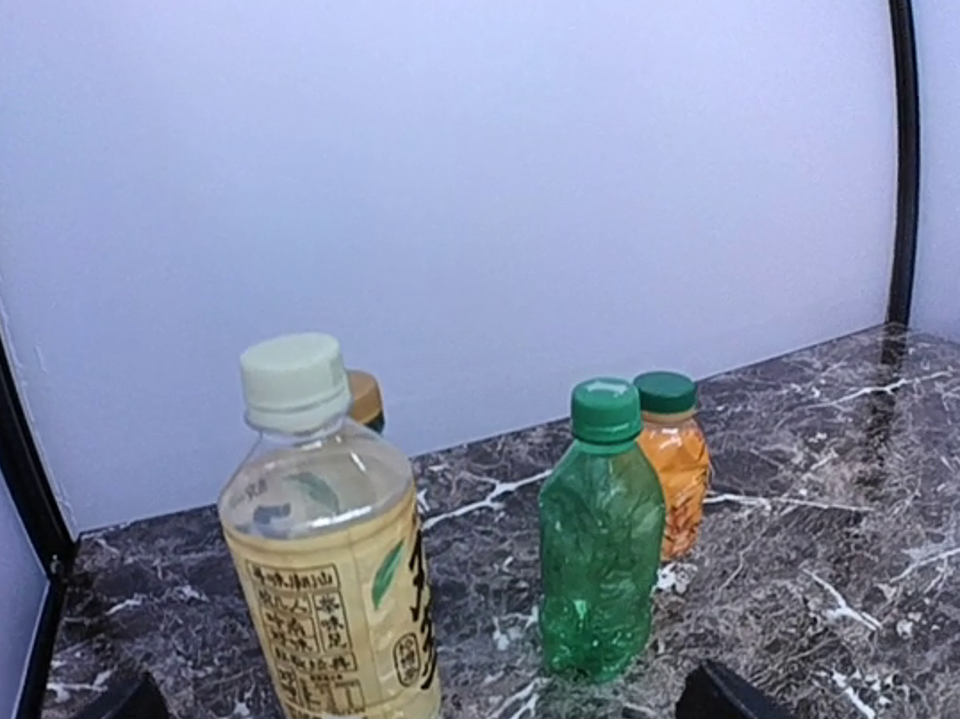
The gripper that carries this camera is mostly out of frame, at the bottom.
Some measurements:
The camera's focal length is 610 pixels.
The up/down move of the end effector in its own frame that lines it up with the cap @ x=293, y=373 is 24 mm up.
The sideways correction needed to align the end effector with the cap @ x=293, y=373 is 34 mm left.
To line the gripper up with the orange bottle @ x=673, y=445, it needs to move 152 mm right.
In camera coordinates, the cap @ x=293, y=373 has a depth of 161 mm.
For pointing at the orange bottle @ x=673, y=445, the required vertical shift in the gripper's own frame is down.
